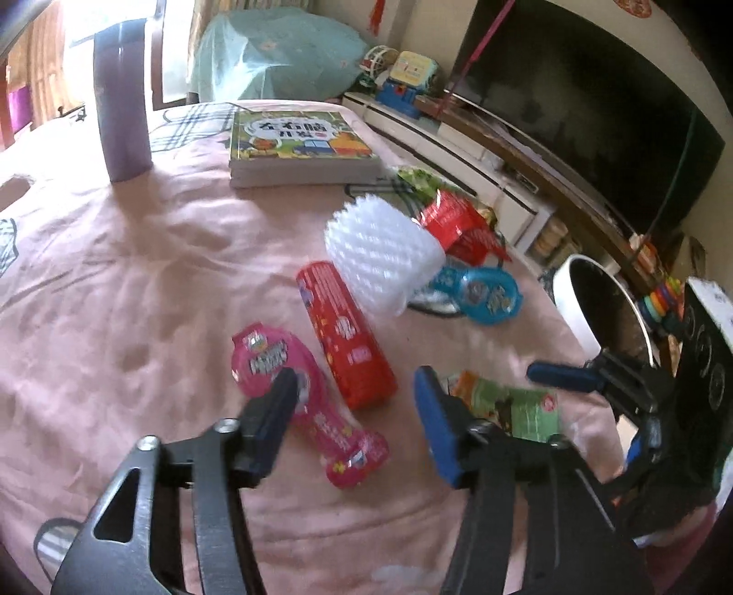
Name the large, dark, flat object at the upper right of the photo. A television
How much distance separates the camera from the pink wrapper at (312, 375)? Roughly is fine. Use a full sentence. The distance between the lens and the pink wrapper at (312, 375) is 14 cm.
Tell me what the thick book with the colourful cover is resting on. The book is resting on the table covered with a pink cloth.
Quick one: depth of the TV cabinet at (480, 155)? Roughly is fine. Use a full sentence. The distance between the camera and the TV cabinet at (480, 155) comes out to 96 cm.
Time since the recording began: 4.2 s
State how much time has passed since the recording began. 4.2 seconds
How far is the TV cabinet at (480, 155) to the red snack bag at (458, 226)? Roughly is fine. Use a full sentence. The direct distance between the TV cabinet at (480, 155) and the red snack bag at (458, 226) works out to 104 cm.
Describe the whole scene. A table with a pinkish cloth holds several brightly coloured packages, a white foam-net bundle and a thick book, with black gripper fingers in the foreground. Behind it are a long low cabinet, a large dark TV and something draped in a pale blue-green cover. Bright light comes in from the upper left.
